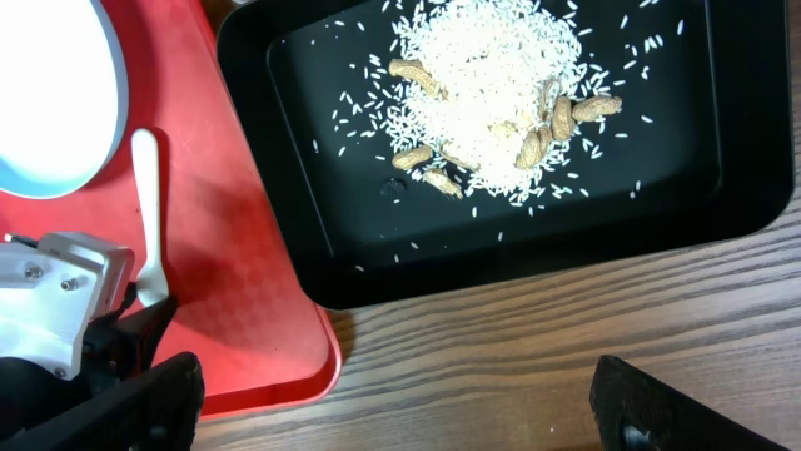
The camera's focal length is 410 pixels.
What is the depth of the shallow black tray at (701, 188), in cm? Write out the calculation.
True size ≈ 28.1 cm
Edge pixels: (253, 154), (790, 154)
Size in the image = 790 − 253 = 537 px
Distance = focal length × true size / size in the image = 410 × 28.1 / 537 = 21.5 cm
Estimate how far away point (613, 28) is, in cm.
22.0
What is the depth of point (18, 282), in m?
0.20
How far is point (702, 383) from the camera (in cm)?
26.9
